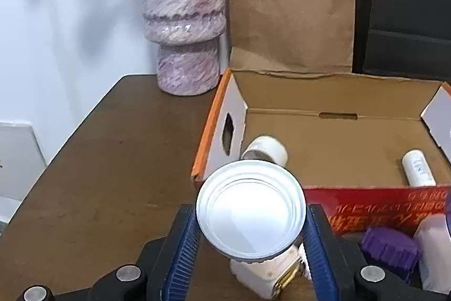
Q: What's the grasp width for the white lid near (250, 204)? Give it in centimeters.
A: 4.0 cm.
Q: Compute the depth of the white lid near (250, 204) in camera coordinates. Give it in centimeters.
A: 11.7 cm.
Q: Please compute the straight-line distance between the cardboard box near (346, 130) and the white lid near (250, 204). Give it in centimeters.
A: 34.1 cm.
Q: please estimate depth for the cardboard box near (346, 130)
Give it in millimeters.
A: 430 mm.
